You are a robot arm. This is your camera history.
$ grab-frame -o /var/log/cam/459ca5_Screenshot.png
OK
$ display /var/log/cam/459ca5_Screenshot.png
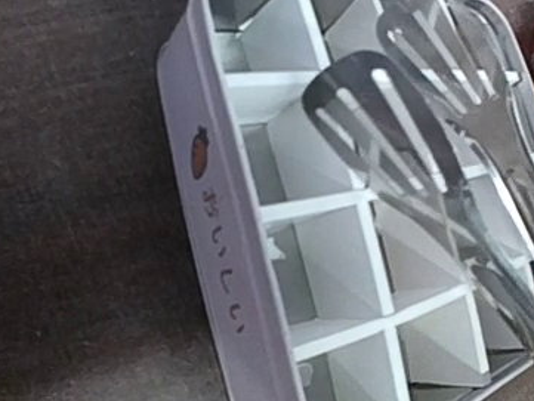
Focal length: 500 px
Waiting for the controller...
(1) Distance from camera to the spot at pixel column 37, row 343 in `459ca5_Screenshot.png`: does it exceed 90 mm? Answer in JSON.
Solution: {"estimate": true}
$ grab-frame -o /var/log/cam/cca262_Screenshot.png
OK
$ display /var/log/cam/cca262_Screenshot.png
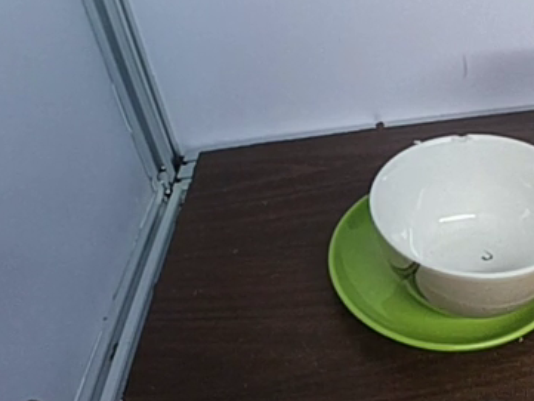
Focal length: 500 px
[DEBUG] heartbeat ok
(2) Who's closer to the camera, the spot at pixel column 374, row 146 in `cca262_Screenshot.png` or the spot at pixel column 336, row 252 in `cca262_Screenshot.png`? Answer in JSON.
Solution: {"estimate": "spot at pixel column 336, row 252 in `cca262_Screenshot.png`"}
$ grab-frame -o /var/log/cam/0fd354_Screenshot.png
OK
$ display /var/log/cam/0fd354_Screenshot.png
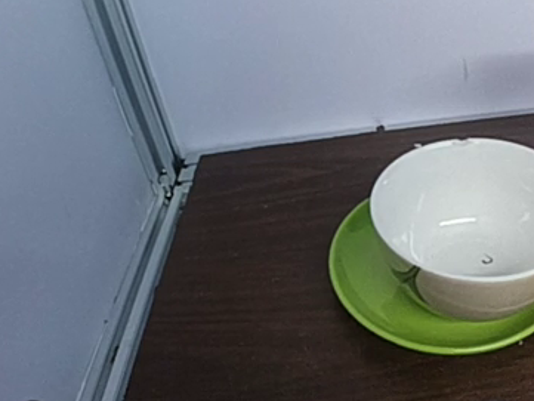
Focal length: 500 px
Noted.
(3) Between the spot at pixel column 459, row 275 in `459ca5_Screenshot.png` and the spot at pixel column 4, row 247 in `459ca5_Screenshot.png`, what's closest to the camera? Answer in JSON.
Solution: {"estimate": "spot at pixel column 4, row 247 in `459ca5_Screenshot.png`"}
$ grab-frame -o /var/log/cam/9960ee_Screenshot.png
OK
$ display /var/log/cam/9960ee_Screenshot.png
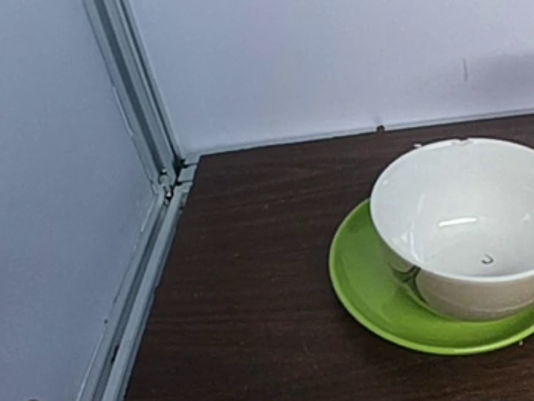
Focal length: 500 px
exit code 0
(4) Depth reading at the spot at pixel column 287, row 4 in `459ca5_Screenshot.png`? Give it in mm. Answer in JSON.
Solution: {"estimate_mm": 187}
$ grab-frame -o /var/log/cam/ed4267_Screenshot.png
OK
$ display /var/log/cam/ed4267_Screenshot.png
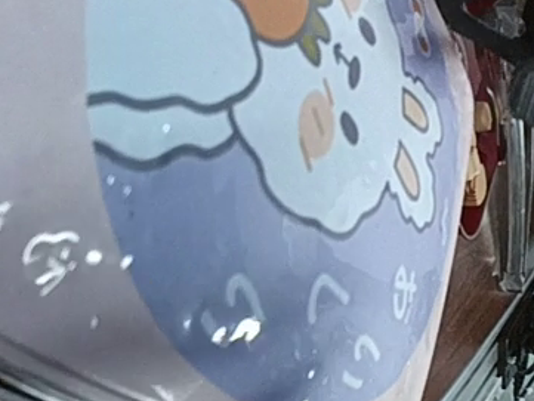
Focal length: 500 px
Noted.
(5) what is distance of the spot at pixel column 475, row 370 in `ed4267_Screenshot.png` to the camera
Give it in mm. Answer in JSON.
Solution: {"estimate_mm": 405}
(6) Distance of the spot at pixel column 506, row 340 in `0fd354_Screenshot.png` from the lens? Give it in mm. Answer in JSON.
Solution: {"estimate_mm": 227}
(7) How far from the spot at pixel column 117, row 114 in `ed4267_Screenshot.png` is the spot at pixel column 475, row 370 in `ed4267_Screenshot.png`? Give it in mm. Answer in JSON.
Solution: {"estimate_mm": 425}
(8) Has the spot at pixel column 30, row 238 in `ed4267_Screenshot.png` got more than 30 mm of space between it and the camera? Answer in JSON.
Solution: {"estimate": true}
